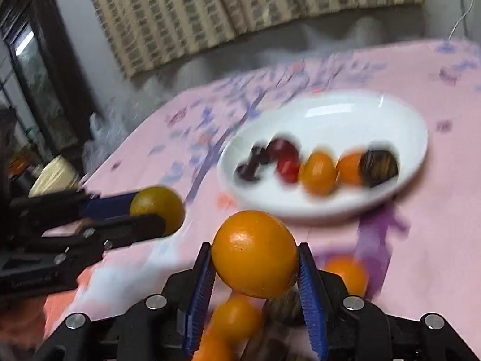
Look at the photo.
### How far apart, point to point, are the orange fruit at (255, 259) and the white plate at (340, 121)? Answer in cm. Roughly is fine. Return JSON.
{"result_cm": 33}

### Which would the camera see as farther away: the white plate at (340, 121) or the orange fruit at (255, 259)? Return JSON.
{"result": "white plate"}

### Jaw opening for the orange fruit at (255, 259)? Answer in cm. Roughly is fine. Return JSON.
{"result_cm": 3}

